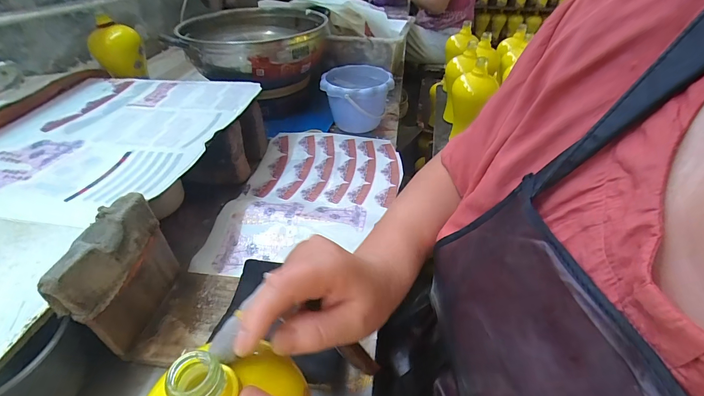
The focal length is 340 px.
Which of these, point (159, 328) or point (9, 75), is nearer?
point (159, 328)

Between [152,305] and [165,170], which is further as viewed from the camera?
[165,170]

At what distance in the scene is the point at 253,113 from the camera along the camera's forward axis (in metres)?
0.627

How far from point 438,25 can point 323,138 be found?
5.275 feet

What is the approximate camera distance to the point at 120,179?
432 millimetres

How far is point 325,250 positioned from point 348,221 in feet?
0.977

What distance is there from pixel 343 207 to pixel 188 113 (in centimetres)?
30.0

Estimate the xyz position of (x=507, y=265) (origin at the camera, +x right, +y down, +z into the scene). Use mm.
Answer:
(102, 44, 222)

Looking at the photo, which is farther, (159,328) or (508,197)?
(159,328)

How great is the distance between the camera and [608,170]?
0.192m

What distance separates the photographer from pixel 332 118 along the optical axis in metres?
0.883

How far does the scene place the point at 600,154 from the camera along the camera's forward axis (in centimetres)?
19.6

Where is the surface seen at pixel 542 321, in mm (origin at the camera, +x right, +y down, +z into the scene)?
(113, 73, 201)

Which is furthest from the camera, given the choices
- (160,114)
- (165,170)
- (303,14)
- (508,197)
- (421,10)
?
(421,10)

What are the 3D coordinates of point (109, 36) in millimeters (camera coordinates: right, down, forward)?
(-514, -342, 721)

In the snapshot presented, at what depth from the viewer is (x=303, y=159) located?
0.700 meters

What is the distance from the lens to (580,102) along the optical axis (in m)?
0.207

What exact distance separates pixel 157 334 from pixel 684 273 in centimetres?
45.5

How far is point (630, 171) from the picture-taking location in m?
0.179

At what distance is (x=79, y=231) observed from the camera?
1.196ft

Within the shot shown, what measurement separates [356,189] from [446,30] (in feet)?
5.808

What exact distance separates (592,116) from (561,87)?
25 millimetres

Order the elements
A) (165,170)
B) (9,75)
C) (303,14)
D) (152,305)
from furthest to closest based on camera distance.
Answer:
(303,14), (9,75), (165,170), (152,305)
